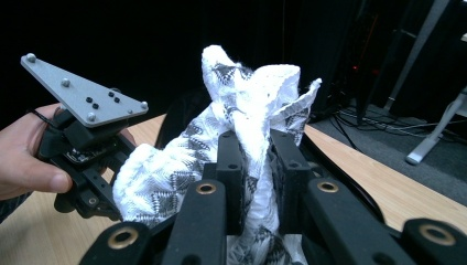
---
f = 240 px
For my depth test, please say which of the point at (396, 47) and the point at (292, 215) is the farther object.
point at (396, 47)

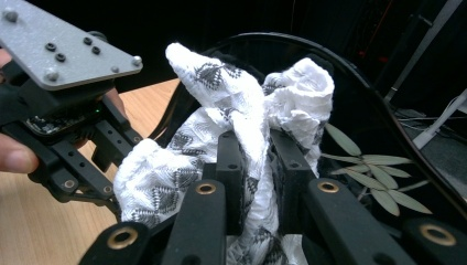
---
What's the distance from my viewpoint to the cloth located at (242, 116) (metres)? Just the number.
0.093

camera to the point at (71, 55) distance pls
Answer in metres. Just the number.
0.140

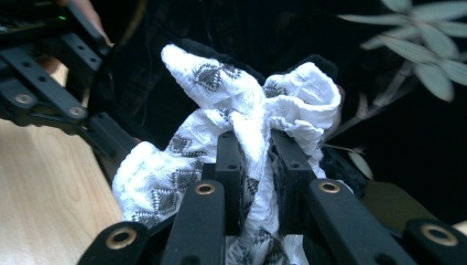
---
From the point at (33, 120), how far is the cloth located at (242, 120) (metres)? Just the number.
0.138

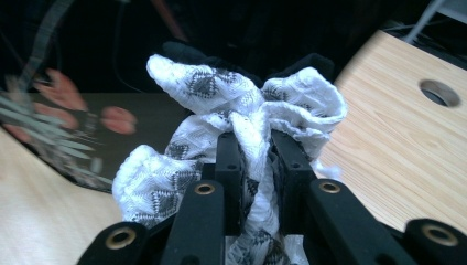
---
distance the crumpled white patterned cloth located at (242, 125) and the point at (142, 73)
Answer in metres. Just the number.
0.041

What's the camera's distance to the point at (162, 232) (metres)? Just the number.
0.065

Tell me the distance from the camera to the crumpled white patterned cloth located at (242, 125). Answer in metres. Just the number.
0.089

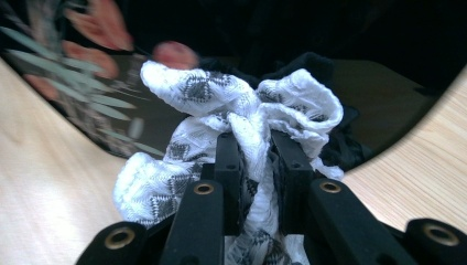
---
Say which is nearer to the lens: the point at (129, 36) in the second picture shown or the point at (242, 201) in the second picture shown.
point at (242, 201) in the second picture shown

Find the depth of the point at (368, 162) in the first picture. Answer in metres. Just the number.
0.474

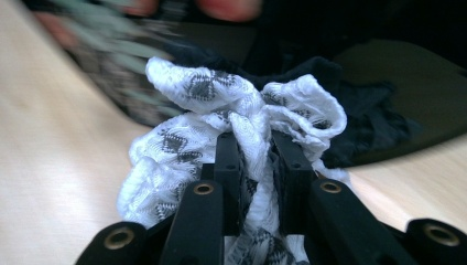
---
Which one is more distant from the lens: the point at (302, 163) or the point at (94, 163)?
point at (94, 163)

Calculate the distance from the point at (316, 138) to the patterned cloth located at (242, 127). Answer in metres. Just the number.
0.029

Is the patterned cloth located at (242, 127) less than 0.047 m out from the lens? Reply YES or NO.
NO

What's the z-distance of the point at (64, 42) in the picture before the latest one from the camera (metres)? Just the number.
0.092

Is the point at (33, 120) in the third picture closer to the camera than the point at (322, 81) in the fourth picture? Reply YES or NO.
NO

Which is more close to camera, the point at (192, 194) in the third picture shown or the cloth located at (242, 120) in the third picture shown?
point at (192, 194) in the third picture shown

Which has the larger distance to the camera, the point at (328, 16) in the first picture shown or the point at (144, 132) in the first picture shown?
point at (328, 16) in the first picture shown

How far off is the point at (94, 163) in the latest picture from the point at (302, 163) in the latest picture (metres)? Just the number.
0.099

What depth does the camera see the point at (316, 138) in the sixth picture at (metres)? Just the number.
0.091

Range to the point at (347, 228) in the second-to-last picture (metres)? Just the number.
0.055

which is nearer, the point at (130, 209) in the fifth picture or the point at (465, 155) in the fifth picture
point at (130, 209) in the fifth picture

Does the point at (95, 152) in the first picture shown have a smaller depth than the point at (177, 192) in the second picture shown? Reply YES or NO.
NO

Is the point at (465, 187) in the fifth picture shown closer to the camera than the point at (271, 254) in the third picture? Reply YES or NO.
NO

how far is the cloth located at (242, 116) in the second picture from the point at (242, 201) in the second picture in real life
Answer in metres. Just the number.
0.032

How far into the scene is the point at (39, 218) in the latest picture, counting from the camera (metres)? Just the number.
0.104

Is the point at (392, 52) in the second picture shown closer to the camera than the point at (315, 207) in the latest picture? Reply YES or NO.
NO

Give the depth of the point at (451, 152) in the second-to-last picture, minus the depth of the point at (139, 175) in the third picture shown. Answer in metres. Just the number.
0.087

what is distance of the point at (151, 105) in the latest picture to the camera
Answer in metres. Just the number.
0.099

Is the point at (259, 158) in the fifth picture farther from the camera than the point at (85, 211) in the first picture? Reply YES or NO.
NO

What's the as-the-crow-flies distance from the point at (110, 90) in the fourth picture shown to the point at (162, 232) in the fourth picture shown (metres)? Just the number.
0.074

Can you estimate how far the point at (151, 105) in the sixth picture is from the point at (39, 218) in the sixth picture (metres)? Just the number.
0.070

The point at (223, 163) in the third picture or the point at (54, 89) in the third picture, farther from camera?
point at (54, 89) in the third picture

